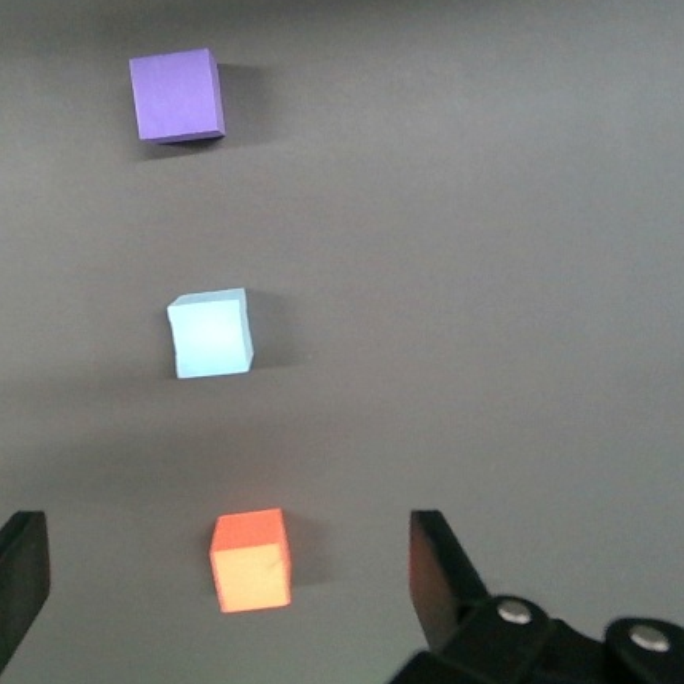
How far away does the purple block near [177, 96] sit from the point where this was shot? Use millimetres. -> Roughly 465 mm.
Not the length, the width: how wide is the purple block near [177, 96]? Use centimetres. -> I'd say 6.5 cm.
